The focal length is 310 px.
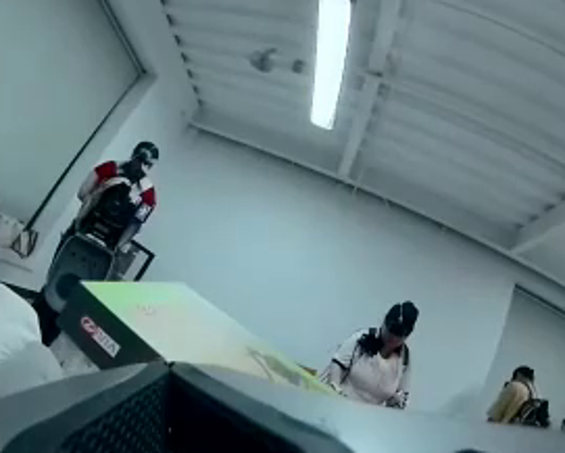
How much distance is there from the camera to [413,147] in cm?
265.1

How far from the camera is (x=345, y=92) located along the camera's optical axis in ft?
7.919

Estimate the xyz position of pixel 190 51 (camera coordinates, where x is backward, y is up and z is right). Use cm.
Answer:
(-256.1, 161.7, -74.6)

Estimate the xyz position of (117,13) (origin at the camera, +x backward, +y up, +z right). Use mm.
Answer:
(-1925, 1709, -1167)

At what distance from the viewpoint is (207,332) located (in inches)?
7.67

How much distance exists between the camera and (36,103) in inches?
64.79

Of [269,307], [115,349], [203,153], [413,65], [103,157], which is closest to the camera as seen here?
[115,349]

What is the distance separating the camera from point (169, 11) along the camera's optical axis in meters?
2.166

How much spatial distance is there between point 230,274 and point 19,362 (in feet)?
7.474

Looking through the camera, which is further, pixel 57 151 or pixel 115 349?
pixel 57 151

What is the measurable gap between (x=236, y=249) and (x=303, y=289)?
2.297ft

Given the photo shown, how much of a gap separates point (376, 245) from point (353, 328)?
2.561ft

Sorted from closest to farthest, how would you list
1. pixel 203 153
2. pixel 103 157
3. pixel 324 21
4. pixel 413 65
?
pixel 324 21 → pixel 413 65 → pixel 103 157 → pixel 203 153

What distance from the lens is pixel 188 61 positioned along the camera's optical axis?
8.913ft

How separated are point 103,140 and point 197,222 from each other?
1.197 meters

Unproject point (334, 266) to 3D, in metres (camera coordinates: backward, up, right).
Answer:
(-2.954, -0.354, 0.473)

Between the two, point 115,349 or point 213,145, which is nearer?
point 115,349

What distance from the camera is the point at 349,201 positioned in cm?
318.5

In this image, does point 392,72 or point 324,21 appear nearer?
point 324,21

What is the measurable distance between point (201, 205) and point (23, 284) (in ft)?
5.997

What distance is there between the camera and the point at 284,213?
3.098 m

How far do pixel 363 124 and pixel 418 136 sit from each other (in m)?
0.497

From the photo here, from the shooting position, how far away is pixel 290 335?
2.716 m
